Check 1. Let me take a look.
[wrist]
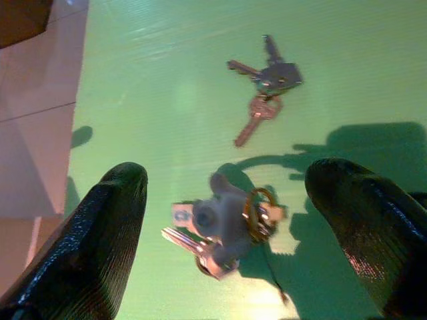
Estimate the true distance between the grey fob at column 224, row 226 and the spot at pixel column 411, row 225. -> Approximately 9.3 cm.
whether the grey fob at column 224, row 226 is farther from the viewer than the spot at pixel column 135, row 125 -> No.
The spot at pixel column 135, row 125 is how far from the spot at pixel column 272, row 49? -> Approximately 10.5 cm.
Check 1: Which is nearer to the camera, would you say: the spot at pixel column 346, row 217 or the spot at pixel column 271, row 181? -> The spot at pixel column 346, row 217.
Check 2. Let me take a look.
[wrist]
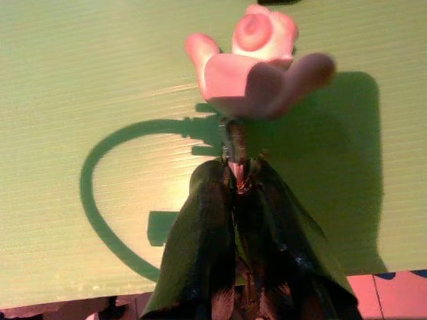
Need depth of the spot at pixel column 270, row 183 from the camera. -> Approximately 7.8 cm.
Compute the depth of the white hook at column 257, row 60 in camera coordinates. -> Approximately 9.2 cm.
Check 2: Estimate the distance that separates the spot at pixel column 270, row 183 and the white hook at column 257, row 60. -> Approximately 4.3 cm.
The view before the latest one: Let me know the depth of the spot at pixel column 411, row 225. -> Approximately 6.1 cm.
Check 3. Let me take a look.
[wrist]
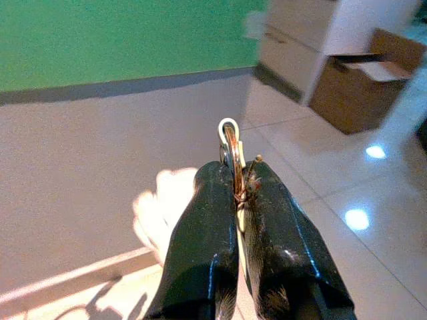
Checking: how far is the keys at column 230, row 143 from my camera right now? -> Approximately 9.8 cm.
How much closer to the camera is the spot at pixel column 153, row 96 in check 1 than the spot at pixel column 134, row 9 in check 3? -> 18.3 cm.
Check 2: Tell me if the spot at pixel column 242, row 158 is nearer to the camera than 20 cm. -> Yes.
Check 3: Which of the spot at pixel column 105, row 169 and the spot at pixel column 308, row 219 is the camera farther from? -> The spot at pixel column 105, row 169.
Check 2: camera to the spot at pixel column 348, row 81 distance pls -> Approximately 11.0 cm.
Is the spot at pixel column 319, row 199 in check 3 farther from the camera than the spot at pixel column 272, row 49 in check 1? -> Yes.
